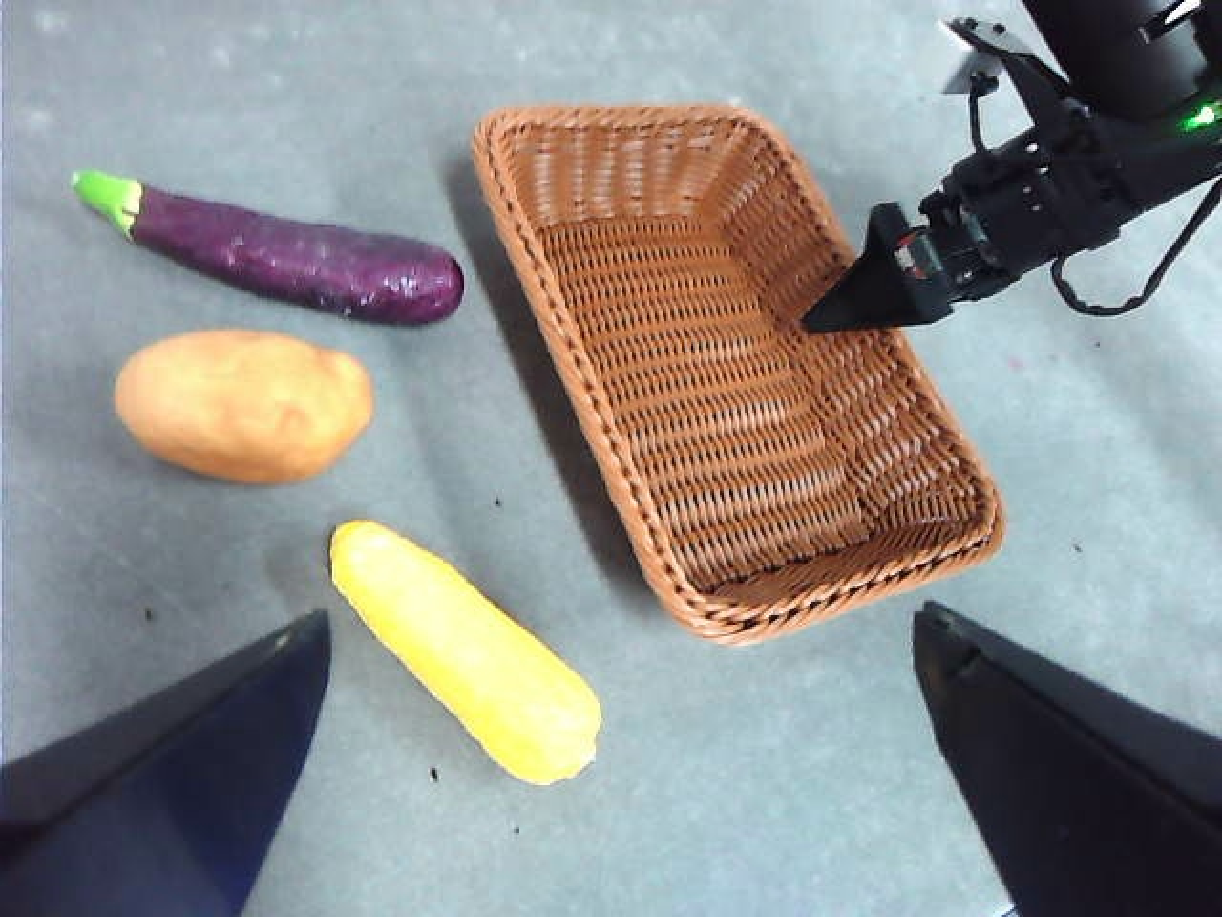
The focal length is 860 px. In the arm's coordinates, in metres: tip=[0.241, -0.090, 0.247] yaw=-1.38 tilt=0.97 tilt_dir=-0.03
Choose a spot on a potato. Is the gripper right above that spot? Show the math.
Potato: at (245, 400)
Going straight down, the gripper lands at: (433, 869)
Error right in the image ≈ -0.095 m
Error up in the image ≈ 0.149 m
Image right, in the arm's axes = (cos(yaw), sin(yaw)) = (cos(-1.38), sin(-1.38)) = (0.190, -0.982)
Image up, in the arm's axes = (-sin(yaw), cos(yaw)) = (0.982, 0.190)
Move = error right × image right + error up × image up = -0.095 × (0.190, -0.982) + 0.149 × (0.982, 0.190) = (0.128, 0.122) m
Goal = tip + move = (0.241, -0.090) + (0.128, 0.122) = (0.369, 0.032) m
Distance to move = √(0.128² + 0.122²) = 0.177 m
Lined up (within 0.02 m)? 0.177 ≥ 0.02, so no
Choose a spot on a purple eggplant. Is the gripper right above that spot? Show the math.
Purple eggplant: at (304, 256)
Going straight down, the gripper lands at: (433, 869)
Error right in the image ≈ -0.091 m
Error up in the image ≈ 0.245 m
Image right, in the arm's axes = (cos(yaw), sin(yaw)) = (cos(-1.38), sin(-1.38)) = (0.190, -0.982)
Image up, in the arm's axes = (-sin(yaw), cos(yaw)) = (0.982, 0.190)
Move = error right × image right + error up × image up = -0.091 × (0.190, -0.982) + 0.245 × (0.982, 0.190) = (0.223, 0.136) m
Goal = tip + move = (0.241, -0.090) + (0.223, 0.136) = (0.464, 0.046) m
Distance to move = √(0.223² + 0.136²) = 0.261 m
Lined up (within 0.02 m)? 0.261 ≥ 0.02, so no
